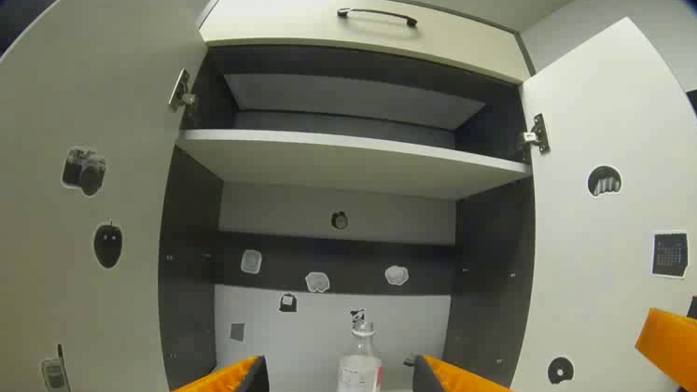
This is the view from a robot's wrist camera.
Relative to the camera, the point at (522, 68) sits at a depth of 15.5 in.
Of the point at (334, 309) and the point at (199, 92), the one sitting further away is the point at (334, 309).
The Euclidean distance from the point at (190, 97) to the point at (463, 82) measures 15.6 in.
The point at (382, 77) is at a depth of 17.5 in.
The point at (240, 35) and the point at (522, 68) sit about 17.1 in from each other.
